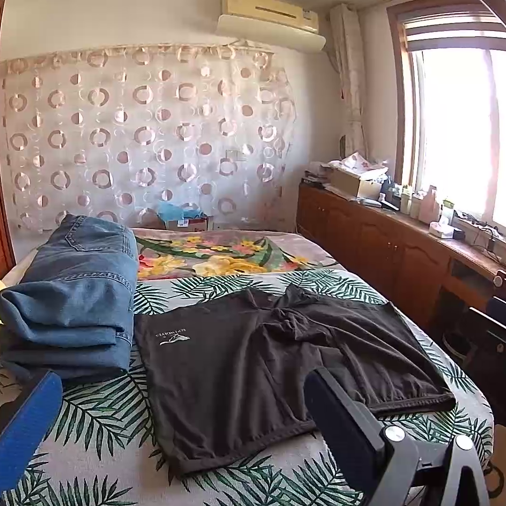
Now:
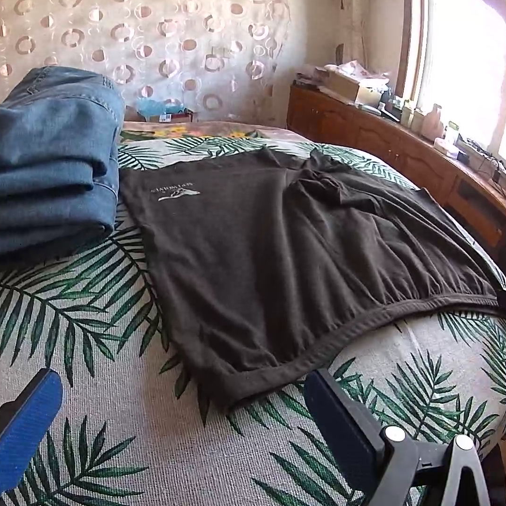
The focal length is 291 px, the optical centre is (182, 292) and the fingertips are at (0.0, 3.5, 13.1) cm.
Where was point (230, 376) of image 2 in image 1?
[183, 461]
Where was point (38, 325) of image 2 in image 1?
[80, 424]
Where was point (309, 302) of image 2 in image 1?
[244, 421]
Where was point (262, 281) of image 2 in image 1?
[216, 408]
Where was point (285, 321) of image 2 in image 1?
[225, 433]
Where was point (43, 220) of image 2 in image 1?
[84, 363]
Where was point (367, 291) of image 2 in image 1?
[291, 412]
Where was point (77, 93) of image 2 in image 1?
[104, 271]
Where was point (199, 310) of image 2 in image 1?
[175, 425]
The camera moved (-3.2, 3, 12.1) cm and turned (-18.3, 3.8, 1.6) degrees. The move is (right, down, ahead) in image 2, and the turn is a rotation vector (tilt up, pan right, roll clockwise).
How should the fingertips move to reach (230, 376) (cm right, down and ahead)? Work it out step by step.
In image 1: (183, 461)
Lens distortion: noticeable, but triangulation still works here
Without the rotation = (183, 461) rotated by (18.3, -3.8, -1.6) degrees = (168, 353)
Parallax in x = 168 - 230 = -62 px
Pixels from centre = 168 - 182 = -14 px
Depth = (focal length · move right - pixels from centre · move ahead) / parallax = (291 · (-3.2) - (-14) · 12.1) / (-62) = (-931.2 - (-169.4)) / (-62) = -761.8 / (-62) = 12.3 cm
Right of the camera ≈ 2.1 cm
Down from the camera ≈ 3.7 cm
Offset = (right, down, depth) - fingertips = (2.1, 3.7, 12.3) - (0.0, 3.5, 13.1) = (2.1, 0.2, -0.8) cm
Between the fingers? maybe
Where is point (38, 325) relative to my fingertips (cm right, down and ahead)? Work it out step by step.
In image 1: (80, 424)
Lens distortion: too large to triangulate
Depth by eye ≈ 15.4 cm
Right of the camera ≈ -8.4 cm
Down from the camera ≈ 2.0 cm
Offset = (right, down, depth) - fingertips = (-8.4, 2.0, 15.4) - (0.0, 3.5, 13.1) = (-8.4, -1.5, 2.3) cm
Between the fingers? no
